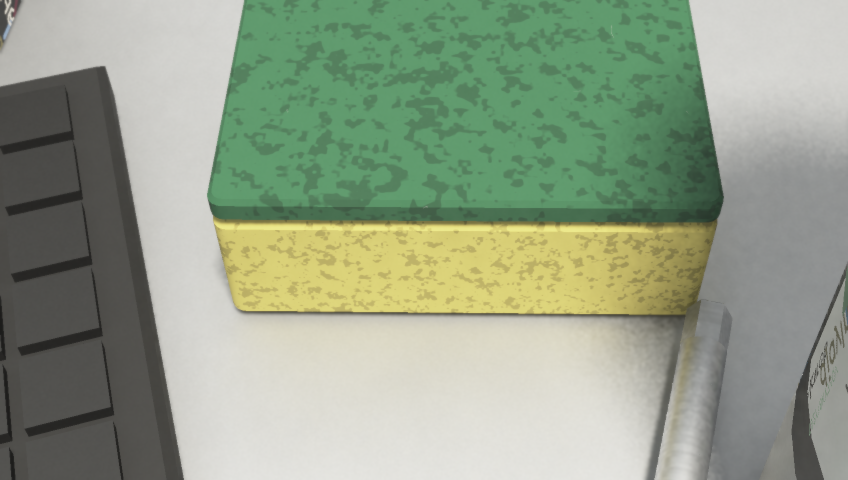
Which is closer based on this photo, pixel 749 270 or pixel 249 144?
pixel 249 144

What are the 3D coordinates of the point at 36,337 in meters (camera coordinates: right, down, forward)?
(-0.076, 0.019, 0.232)

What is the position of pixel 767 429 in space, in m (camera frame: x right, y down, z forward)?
(0.068, 0.038, 0.235)

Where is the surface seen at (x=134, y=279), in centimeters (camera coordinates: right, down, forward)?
(-6.0, 0.8, 24.5)

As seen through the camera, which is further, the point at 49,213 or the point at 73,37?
the point at 73,37

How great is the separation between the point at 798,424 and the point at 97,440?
0.123 meters

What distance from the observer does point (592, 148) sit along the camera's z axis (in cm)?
23.4

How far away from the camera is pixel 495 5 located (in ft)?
0.859

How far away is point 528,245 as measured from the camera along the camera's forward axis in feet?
0.768

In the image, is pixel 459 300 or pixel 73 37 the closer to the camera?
pixel 459 300

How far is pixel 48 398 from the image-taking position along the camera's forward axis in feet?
0.733

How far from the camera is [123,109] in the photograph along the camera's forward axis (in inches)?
11.69

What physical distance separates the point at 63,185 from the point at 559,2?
0.381 feet

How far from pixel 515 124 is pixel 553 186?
1.8 centimetres

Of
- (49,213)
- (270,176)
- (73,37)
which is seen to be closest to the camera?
(270,176)

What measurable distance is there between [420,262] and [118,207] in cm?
6.9

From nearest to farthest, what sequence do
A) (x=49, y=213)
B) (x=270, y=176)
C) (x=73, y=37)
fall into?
1. (x=270, y=176)
2. (x=49, y=213)
3. (x=73, y=37)

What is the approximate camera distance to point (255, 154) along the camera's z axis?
235mm

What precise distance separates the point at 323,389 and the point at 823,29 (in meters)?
0.166

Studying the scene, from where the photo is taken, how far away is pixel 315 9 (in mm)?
262

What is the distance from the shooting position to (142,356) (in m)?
0.233

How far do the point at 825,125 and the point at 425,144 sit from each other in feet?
0.365

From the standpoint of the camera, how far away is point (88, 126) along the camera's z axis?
0.273 metres
